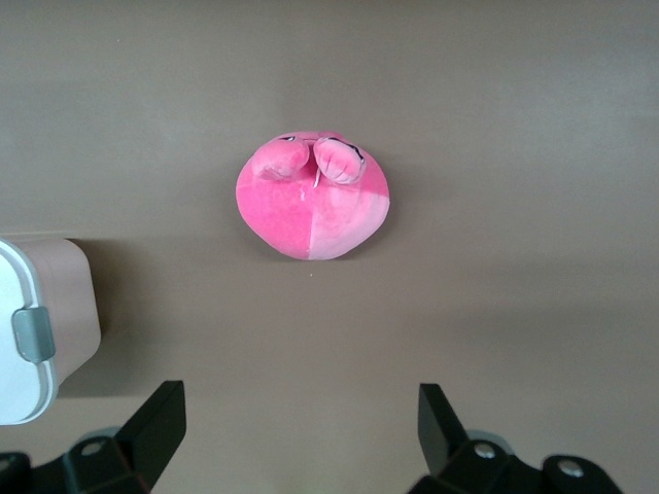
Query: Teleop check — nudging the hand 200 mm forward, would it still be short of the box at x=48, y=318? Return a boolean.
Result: true
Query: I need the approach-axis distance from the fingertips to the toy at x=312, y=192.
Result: Something like 27.0 cm.
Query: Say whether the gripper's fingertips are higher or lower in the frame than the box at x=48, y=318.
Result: The gripper's fingertips are lower in the frame.
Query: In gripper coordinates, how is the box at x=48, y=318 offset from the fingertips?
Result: The gripper should go 32.4 cm left, 5.9 cm down and 30.4 cm forward.
